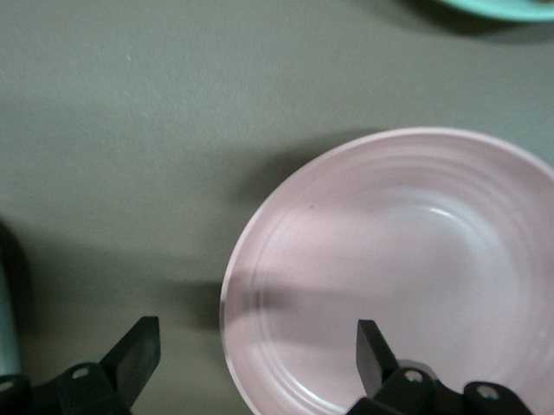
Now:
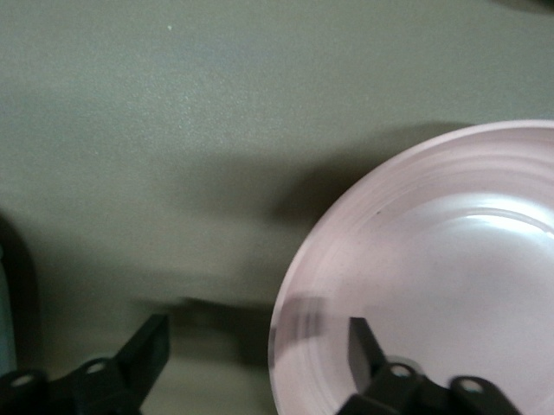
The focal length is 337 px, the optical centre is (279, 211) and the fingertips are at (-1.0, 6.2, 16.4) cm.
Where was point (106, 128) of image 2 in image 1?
[90, 133]
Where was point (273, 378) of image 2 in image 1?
[226, 344]
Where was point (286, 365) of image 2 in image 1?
[239, 334]
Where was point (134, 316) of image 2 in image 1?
[114, 300]
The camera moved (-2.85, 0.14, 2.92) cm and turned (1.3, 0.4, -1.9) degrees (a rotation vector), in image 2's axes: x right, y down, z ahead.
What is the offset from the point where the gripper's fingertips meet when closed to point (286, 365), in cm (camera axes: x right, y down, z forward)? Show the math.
Match in image 1: (239, 334)
Lens distortion: small
Corrected for the turn = (239, 334) rotated by (-1.3, -0.4, 1.9) degrees = (232, 341)
Disparity in x = 232 - 286 = -54 px
Pixels from centre = 232 - 279 = -47 px
Depth = (focal length * move right - pixels from centre * move ahead) / disparity = (337 * (-2.85) - (-47) * 2.92) / (-54) = (-960.45 - (-137.24)) / (-54) = -823.21 / (-54) = 15.2 cm
Right of the camera = (x - centre x) * depth / focal length = (286 - 279) * 15.2 / 337 = 0.3 cm
Down from the camera = (y - centre y) * depth / focal length = (365 - 211) * 15.2 / 337 = 6.9 cm
From the fingertips = (right, down, depth) - fingertips = (0.3, 6.9, 15.2) - (-1.0, 6.2, 16.4) = (1.3, 0.7, -1.2) cm
Would closing now pinch that exact spot? yes
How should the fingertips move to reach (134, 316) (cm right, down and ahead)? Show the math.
Match in image 1: (114, 300)
Lens distortion: small
Corrected for the turn = (114, 300) rotated by (-1.3, -0.4, 1.9) degrees = (107, 303)
Disparity in x = 107 - 134 = -27 px
Pixels from centre = 107 - 279 = -172 px
Depth = (focal length * move right - pixels from centre * move ahead) / disparity = (337 * (-2.85) - (-172) * 2.92) / (-27) = (-960.45 - (-502.24)) / (-27) = -458.21 / (-27) = 17.0 cm
Right of the camera = (x - centre x) * depth / focal length = (134 - 279) * 17.0 / 337 = -7.3 cm
Down from the camera = (y - centre y) * depth / focal length = (316 - 211) * 17.0 / 337 = 5.3 cm
From the fingertips = (right, down, depth) - fingertips = (-7.3, 5.3, 17.0) - (-1.0, 6.2, 16.4) = (-6.3, -0.9, 0.6) cm
Would closing now pinch that exact spot? no
